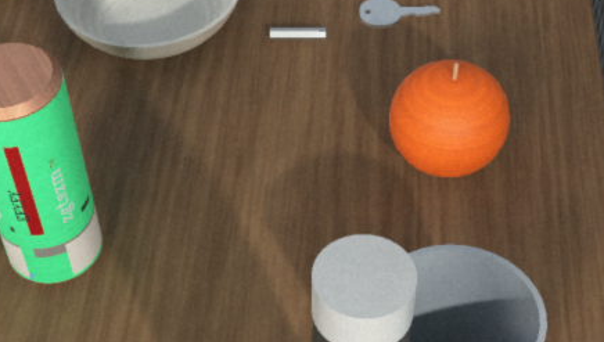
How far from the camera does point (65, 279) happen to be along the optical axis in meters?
0.590

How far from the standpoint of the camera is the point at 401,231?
0.618 meters

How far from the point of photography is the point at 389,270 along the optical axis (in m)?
0.312

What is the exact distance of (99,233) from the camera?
1.965 feet

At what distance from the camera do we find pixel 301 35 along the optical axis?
72.4 centimetres
